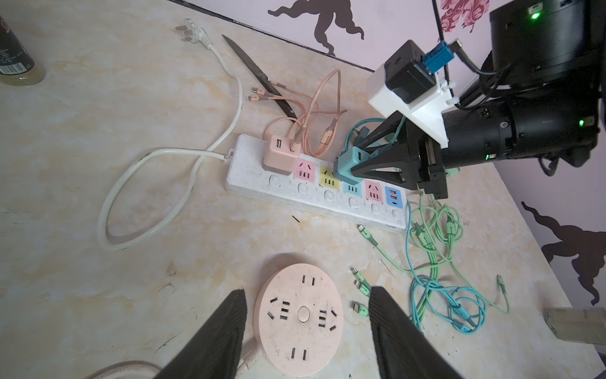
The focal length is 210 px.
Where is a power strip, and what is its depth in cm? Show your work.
Location: (369, 203)
Edges: (230, 160), (407, 215)
Span in pixels = sqrt((407 - 230)^2 + (215 - 160)^2) = 185 px
Physical span: about 29.5 cm
Depth = focal length * physical span / span in pixels = 210 * 29.5 / 185 = 33.5 cm
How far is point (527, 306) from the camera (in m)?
0.429
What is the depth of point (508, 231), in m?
0.522
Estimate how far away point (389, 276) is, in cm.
33.3
